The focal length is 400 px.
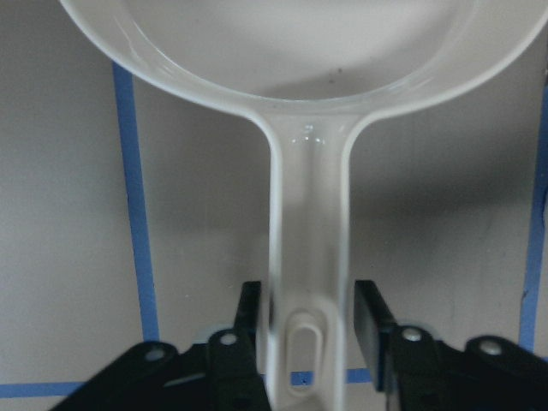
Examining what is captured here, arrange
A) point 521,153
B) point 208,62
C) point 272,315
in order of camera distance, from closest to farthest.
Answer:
1. point 272,315
2. point 208,62
3. point 521,153

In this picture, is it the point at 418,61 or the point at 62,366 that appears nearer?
the point at 418,61

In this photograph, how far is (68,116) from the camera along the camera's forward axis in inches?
8.63

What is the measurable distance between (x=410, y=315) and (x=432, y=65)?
147 millimetres

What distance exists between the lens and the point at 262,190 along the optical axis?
0.757 feet

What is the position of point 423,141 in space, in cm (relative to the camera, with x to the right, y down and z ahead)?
(8.1, -3.6, 22.9)

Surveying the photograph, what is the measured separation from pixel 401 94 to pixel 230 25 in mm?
96

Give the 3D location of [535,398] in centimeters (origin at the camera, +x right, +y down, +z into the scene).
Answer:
(5.7, 4.3, 8.9)

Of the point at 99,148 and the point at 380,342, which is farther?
the point at 99,148

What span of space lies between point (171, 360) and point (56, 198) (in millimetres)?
170

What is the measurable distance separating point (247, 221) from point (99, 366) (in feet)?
0.433

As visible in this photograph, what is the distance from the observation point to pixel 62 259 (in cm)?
23.5

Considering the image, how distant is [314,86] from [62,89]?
0.447ft

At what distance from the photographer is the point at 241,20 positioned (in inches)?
8.19

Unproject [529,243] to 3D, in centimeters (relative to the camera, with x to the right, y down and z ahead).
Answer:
(15.1, 2.4, 24.3)

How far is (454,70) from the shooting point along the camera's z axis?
0.178 m

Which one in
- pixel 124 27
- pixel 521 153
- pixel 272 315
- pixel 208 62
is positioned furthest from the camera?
pixel 521 153

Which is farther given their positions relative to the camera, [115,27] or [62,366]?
[62,366]

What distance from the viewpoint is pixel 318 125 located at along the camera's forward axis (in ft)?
0.497

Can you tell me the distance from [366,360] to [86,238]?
0.578ft

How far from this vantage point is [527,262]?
24.5 centimetres

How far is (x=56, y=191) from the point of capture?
0.745ft

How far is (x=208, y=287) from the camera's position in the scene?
0.792ft
